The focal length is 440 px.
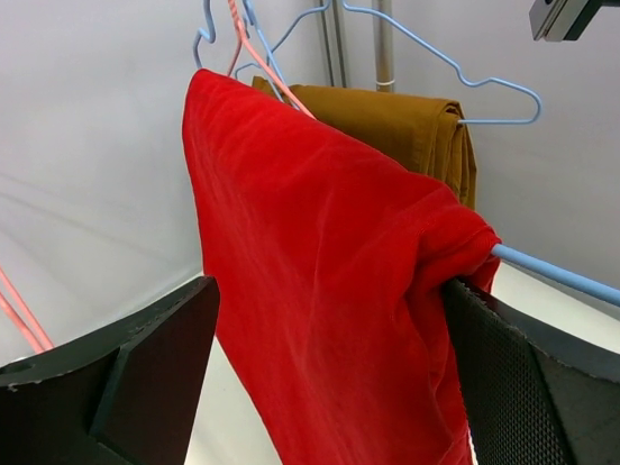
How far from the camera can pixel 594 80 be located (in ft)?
1.498

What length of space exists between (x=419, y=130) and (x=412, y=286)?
1.160 ft

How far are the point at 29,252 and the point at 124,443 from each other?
0.566 meters

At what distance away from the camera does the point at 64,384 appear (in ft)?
0.222

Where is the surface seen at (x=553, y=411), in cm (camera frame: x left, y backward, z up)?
(-4.1, -7.3, -3.0)

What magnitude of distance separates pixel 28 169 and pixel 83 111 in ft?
0.301

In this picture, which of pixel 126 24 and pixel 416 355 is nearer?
pixel 416 355

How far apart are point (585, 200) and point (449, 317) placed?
1.624 ft

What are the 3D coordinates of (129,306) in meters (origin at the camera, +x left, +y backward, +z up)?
(0.279, -0.685, -0.114)

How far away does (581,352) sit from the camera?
80 mm

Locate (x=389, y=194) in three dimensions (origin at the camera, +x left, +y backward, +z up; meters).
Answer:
(-0.026, -0.146, 0.013)

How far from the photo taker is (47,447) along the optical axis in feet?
0.213

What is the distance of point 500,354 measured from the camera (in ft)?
0.315

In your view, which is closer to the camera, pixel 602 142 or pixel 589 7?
pixel 589 7

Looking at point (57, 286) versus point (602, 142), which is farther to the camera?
point (57, 286)

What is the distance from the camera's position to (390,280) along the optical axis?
12.7cm

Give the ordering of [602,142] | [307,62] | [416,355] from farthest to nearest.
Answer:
[307,62]
[602,142]
[416,355]

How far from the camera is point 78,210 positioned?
1.884 ft

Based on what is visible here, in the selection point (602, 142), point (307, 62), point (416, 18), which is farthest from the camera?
point (307, 62)

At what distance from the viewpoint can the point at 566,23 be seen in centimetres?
8.7

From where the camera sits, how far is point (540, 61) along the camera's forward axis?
1.602ft

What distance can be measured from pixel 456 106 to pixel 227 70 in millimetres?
336

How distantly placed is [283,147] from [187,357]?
106 millimetres
